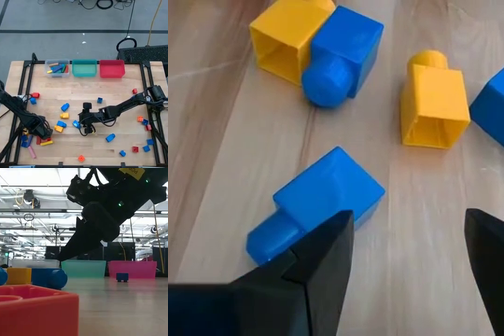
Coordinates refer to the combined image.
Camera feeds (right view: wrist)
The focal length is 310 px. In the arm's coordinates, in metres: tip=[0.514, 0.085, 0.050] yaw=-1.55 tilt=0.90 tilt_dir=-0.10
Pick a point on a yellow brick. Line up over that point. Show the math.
Yellow brick: pixel (434, 102)
Going straight down, the gripper lands at: (385, 257)
Error right in the picture ≈ 0.021 m
Error up in the picture ≈ 0.076 m
Picture right, in the arm's axes = (cos(yaw), sin(yaw)) = (cos(-1.55), sin(-1.55)) = (0.021, -1.000)
Picture up, in the arm's axes = (-sin(yaw), cos(yaw)) = (1.000, 0.021)
Move = error right × picture right + error up × picture up = 0.021 × (0.021, -1.000) + 0.076 × (1.000, 0.021) = (0.076, -0.019) m
Target = tip + move = (0.514, 0.085) + (0.076, -0.019) = (0.590, 0.066) m
Distance to move = √(0.076² + (-0.019)²) = 0.078 m
Already lined up (within 0.02 m)? 0.078 ≥ 0.02, so no
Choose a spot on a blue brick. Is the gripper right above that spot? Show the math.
Blue brick: pixel (323, 201)
Going straight down, the gripper lands at: (385, 257)
Error right in the picture ≈ -0.033 m
Error up in the picture ≈ 0.014 m
Picture right, in the arm's axes = (cos(yaw), sin(yaw)) = (cos(-1.55), sin(-1.55)) = (0.021, -1.000)
Picture up, in the arm's axes = (-sin(yaw), cos(yaw)) = (1.000, 0.021)
Move = error right × picture right + error up × picture up = -0.033 × (0.021, -1.000) + 0.014 × (1.000, 0.021) = (0.013, 0.033) m
Target = tip + move = (0.514, 0.085) + (0.013, 0.033) = (0.527, 0.118) m
Distance to move = √(0.013² + 0.033²) = 0.035 m
Lined up (within 0.02 m)? 0.035 ≥ 0.02, so no
